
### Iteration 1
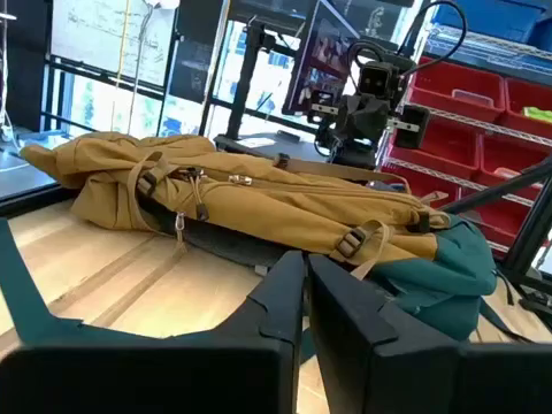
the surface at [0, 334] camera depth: 0.28 m.
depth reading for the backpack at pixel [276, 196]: 0.44 m.

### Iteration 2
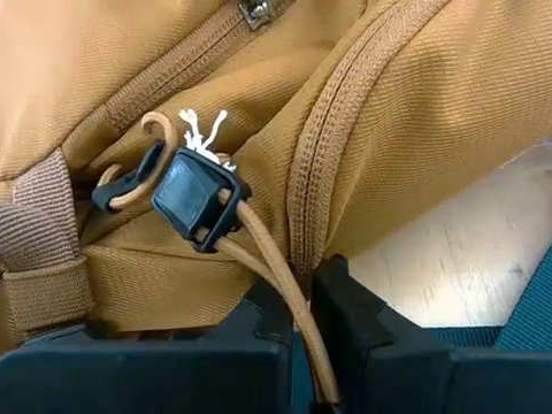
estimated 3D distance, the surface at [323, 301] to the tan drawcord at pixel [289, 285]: 0.01 m.
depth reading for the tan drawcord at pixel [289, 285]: 0.08 m.

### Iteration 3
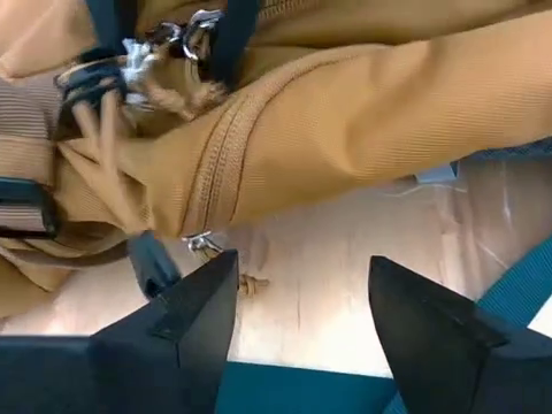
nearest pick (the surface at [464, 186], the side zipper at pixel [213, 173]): The side zipper at pixel [213, 173].

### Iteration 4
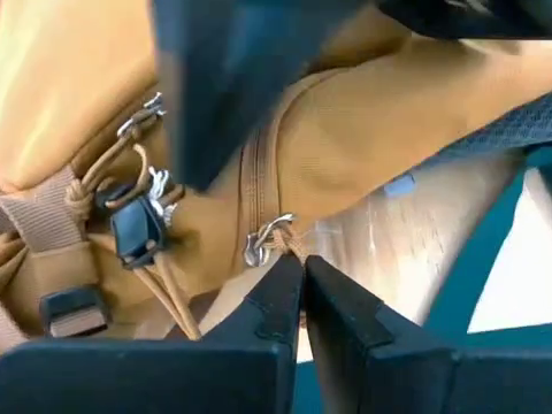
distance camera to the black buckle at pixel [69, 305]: 0.15 m.
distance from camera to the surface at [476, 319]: 0.20 m.
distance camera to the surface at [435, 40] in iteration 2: 0.09 m.

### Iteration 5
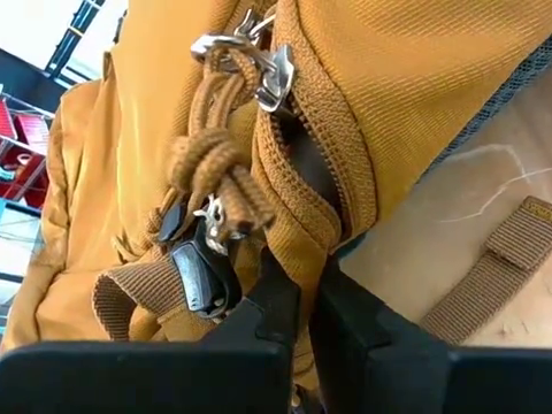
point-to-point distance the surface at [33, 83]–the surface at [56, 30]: 0.58 m.
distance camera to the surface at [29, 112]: 3.29 m.
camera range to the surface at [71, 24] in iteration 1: 3.08 m.
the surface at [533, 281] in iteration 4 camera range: 0.21 m.
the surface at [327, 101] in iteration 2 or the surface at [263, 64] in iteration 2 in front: The surface at [327, 101] in iteration 2.
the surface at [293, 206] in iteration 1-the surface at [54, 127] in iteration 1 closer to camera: The surface at [293, 206] in iteration 1.
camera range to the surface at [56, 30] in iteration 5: 2.85 m.
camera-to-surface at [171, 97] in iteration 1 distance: 3.13 m.
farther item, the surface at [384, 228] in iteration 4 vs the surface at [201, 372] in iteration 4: The surface at [384, 228] in iteration 4.
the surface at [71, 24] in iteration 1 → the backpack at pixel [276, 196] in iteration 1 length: 3.49 m.
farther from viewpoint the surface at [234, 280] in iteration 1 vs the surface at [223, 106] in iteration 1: The surface at [223, 106] in iteration 1.
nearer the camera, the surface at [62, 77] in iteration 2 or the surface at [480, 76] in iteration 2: The surface at [480, 76] in iteration 2.
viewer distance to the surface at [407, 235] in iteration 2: 0.14 m.
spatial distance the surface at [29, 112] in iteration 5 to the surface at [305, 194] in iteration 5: 3.99 m.
